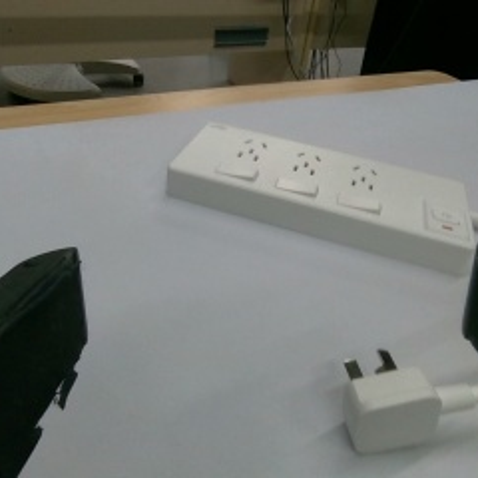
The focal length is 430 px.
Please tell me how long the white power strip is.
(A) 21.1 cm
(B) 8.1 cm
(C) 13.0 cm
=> (A) 21.1 cm
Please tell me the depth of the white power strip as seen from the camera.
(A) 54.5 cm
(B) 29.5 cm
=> (B) 29.5 cm
